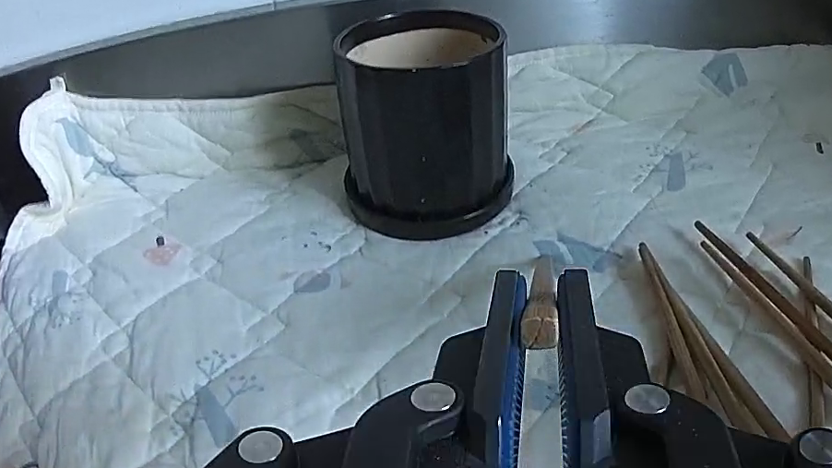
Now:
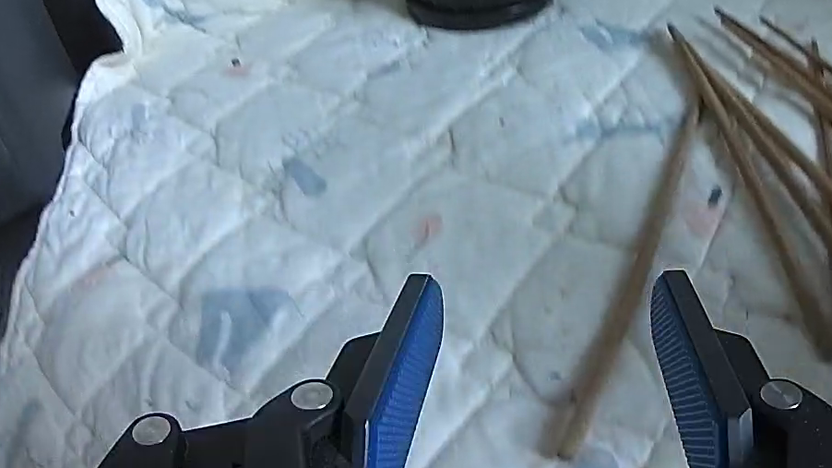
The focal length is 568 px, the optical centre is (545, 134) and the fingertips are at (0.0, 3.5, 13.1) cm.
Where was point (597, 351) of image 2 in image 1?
out of view
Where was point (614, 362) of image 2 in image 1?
out of view
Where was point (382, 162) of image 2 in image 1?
[299, 415]
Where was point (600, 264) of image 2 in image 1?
out of view
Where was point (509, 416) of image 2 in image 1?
out of view
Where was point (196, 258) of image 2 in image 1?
out of view
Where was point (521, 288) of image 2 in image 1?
out of view
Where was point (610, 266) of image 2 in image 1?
out of view
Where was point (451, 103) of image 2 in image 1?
[382, 342]
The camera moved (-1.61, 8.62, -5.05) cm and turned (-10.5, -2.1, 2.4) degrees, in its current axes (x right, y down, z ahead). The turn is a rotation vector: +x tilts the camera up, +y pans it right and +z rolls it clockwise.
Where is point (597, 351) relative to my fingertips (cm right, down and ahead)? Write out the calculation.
Match in image 1: out of view, so can't triangulate
Estimated depth ≈ 23.1 cm
Right of the camera ≈ 2.2 cm
Down from the camera ≈ 9.3 cm
Offset = (right, down, depth) - fingertips = (2.2, 9.3, 23.1) - (0.0, 3.5, 13.1) = (2.2, 5.8, 10.0) cm
Between the fingers? no
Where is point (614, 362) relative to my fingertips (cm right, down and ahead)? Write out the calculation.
Match in image 1: out of view, so can't triangulate
Estimated depth ≈ 22.6 cm
Right of the camera ≈ 2.9 cm
Down from the camera ≈ 9.6 cm
Offset = (right, down, depth) - fingertips = (2.9, 9.6, 22.6) - (0.0, 3.5, 13.1) = (2.9, 6.1, 9.5) cm
Between the fingers? no
